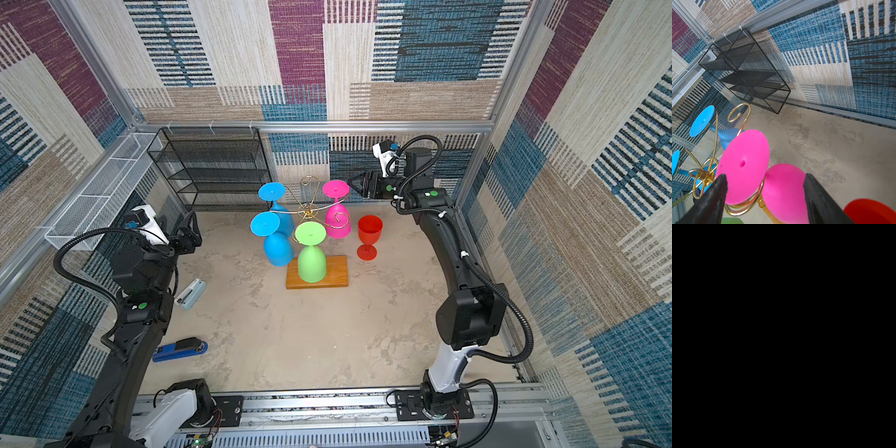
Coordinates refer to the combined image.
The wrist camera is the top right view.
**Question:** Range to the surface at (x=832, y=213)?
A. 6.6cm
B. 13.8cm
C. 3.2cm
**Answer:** A. 6.6cm

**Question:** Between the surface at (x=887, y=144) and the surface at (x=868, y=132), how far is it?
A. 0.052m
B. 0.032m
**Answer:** A. 0.052m

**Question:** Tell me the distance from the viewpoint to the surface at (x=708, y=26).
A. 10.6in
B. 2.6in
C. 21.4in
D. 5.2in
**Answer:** C. 21.4in

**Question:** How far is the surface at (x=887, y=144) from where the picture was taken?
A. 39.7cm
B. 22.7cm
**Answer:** A. 39.7cm

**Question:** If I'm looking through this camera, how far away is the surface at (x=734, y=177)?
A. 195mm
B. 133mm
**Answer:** B. 133mm

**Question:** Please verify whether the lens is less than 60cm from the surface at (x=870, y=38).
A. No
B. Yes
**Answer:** B. Yes

